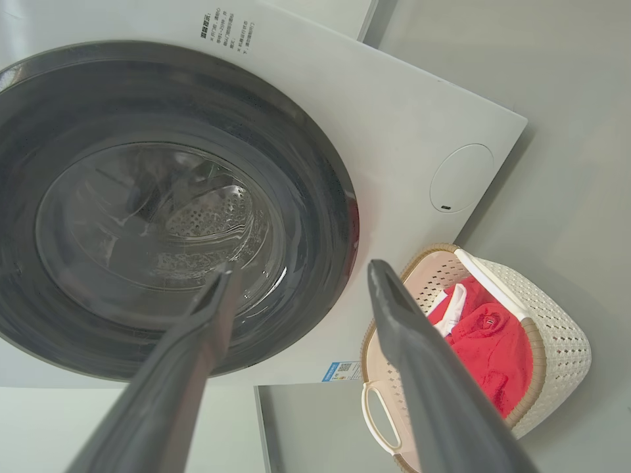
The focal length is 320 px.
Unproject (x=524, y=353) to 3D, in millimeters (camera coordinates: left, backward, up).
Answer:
(-235, -351, -131)

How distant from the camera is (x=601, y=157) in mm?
400

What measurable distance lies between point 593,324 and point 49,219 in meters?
0.66

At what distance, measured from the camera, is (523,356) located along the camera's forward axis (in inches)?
13.76

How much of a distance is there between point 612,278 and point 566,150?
185mm

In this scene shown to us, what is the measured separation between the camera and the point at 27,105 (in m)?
0.31

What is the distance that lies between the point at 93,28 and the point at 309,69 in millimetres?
211

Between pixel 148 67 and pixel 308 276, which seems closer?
pixel 148 67

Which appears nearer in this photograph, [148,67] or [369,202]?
[148,67]

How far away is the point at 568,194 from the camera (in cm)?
42.9

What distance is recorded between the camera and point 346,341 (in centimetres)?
61.5

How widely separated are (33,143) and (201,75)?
0.613 feet

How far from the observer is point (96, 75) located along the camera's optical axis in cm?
31.4

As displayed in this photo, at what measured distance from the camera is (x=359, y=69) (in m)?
0.39

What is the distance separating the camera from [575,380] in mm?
347

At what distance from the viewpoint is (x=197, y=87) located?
0.34 meters

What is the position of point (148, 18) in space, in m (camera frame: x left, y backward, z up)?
(0.159, -0.317, 0.206)

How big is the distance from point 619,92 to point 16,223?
2.402ft

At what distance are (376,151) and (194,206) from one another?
262 millimetres

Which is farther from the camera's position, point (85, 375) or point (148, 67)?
point (85, 375)

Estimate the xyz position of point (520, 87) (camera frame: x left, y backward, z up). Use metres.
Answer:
(-0.331, -0.532, 0.241)
